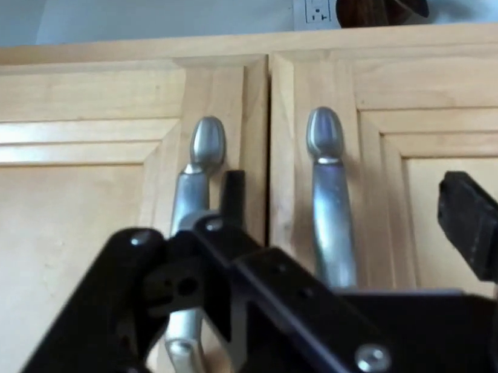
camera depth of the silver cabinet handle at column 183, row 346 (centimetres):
14.8
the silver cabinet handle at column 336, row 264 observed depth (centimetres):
15.7
